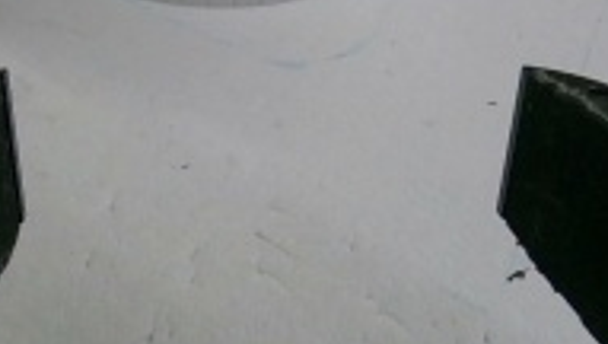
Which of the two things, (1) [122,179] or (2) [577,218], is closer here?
(2) [577,218]

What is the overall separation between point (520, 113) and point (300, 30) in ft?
0.493

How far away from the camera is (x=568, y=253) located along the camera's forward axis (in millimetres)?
102

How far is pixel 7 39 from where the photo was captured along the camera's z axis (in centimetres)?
22.9

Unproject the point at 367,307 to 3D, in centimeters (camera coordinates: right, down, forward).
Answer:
(1.6, 3.6, 18.9)

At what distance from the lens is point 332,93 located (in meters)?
0.236

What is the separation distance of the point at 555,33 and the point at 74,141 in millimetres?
182

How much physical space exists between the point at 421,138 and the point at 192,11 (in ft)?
0.311

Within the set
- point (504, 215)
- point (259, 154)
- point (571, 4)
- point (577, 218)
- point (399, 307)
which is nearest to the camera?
point (577, 218)

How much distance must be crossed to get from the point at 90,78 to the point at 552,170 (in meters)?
0.163

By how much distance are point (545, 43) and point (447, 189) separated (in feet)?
0.284

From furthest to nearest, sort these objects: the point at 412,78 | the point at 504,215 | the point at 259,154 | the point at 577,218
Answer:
1. the point at 412,78
2. the point at 259,154
3. the point at 504,215
4. the point at 577,218

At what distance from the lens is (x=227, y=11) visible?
255mm

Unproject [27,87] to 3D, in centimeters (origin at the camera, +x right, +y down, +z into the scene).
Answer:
(-9.1, -2.8, 21.7)

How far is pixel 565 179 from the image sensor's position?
0.336 feet

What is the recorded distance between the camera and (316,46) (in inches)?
9.85

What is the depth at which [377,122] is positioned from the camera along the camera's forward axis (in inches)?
9.09

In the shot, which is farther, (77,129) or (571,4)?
(571,4)

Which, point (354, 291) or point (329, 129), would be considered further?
point (329, 129)

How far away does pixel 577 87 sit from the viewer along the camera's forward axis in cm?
10.3

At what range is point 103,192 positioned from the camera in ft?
0.645

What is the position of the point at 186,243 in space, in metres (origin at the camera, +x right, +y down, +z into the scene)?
(-0.033, 0.020, 0.191)
